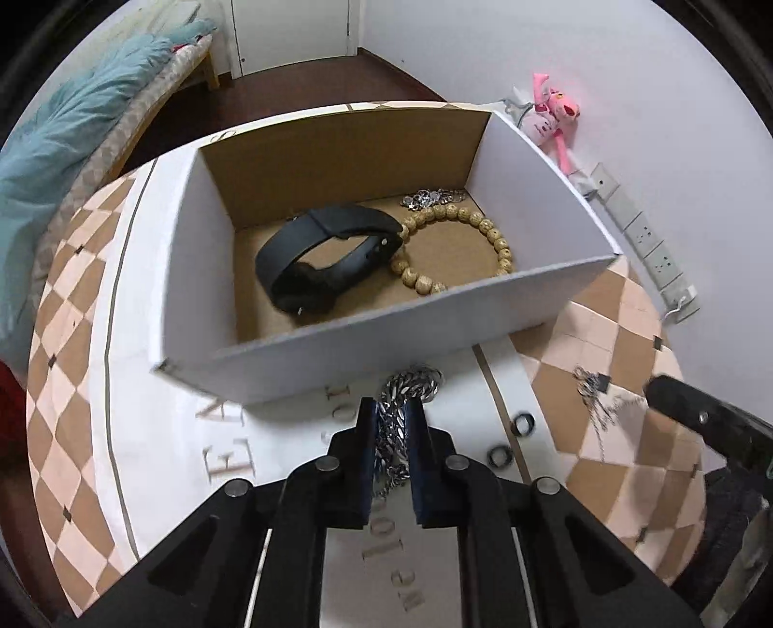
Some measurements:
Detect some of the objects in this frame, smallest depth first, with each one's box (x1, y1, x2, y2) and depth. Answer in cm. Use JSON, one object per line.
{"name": "white cardboard box", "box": [151, 103, 620, 403], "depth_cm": 13.9}
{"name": "silver jewelry", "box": [573, 366, 615, 462], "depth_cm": 14.0}
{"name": "silver jewelry", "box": [373, 365, 443, 497], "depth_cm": 14.3}
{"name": "wooden bead bracelet", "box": [390, 204, 514, 296], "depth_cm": 15.8}
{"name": "silver jewelry", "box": [401, 188, 467, 212], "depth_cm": 18.9}
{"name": "pink plush toy", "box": [519, 73, 580, 176], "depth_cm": 51.4}
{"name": "white power socket", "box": [591, 162, 619, 202], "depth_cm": 54.4}

